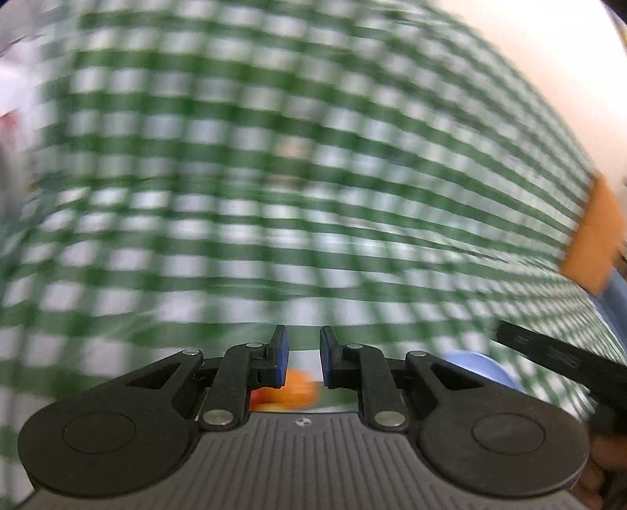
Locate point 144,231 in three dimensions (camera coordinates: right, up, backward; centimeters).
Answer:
(-18.2, 3.4, -29.3)

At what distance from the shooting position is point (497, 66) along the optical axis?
381mm

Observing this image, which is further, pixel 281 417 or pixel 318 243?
pixel 318 243

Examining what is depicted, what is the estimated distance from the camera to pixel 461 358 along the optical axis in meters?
0.287

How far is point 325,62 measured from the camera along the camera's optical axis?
1.041 feet

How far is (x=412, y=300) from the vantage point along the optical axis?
1.192 feet

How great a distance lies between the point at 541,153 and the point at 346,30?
1.864ft

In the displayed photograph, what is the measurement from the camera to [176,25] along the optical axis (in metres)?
0.243

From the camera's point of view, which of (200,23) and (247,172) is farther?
(247,172)

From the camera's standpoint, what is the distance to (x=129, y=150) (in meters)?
0.311

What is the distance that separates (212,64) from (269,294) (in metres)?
0.285

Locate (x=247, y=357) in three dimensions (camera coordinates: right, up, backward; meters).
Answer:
(-0.020, -0.032, -0.094)

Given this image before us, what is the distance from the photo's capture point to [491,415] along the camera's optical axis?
0.172 ft

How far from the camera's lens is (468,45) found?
351mm

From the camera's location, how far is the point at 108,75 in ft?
0.796

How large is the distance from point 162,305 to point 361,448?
0.234m

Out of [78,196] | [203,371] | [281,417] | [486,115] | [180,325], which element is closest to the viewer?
[281,417]

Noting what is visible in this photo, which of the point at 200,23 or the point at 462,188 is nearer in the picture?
the point at 200,23

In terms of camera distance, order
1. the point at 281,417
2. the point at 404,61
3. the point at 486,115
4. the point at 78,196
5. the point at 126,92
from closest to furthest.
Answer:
the point at 281,417, the point at 126,92, the point at 78,196, the point at 404,61, the point at 486,115

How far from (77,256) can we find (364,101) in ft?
1.365

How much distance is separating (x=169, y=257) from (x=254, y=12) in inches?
12.78

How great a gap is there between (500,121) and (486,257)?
28.7 cm

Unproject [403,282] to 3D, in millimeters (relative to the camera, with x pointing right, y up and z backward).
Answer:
(132, -28, -381)
